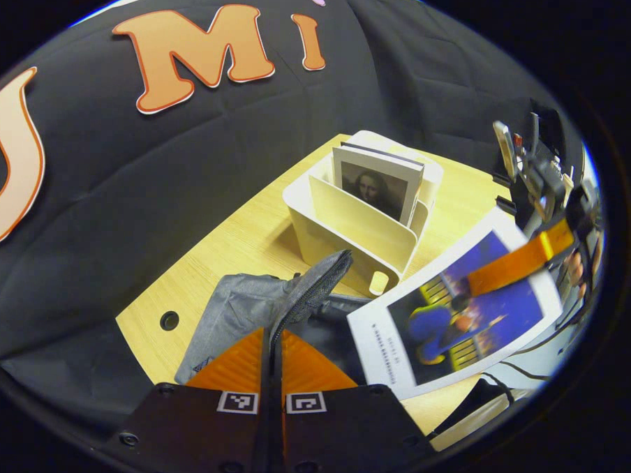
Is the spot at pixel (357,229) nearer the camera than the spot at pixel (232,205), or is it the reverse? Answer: the spot at pixel (357,229)
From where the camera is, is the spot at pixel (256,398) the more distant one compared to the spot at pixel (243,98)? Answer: no
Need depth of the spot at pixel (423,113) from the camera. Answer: 896 mm
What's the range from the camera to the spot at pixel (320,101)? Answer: 710 mm
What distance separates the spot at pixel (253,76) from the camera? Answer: 404 mm
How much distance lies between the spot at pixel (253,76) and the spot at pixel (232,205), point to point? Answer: 422 mm
